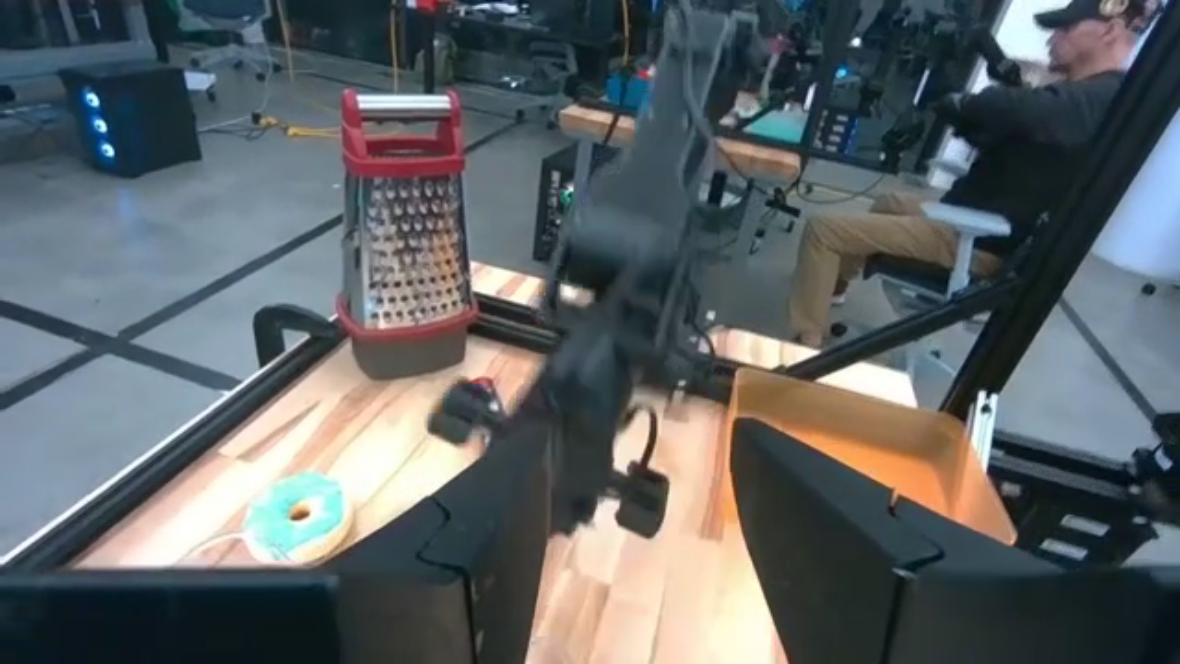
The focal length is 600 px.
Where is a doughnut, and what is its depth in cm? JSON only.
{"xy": [297, 524], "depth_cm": 48.9}
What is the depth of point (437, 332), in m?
0.692
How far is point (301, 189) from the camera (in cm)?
337.1
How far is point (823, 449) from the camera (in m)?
0.686
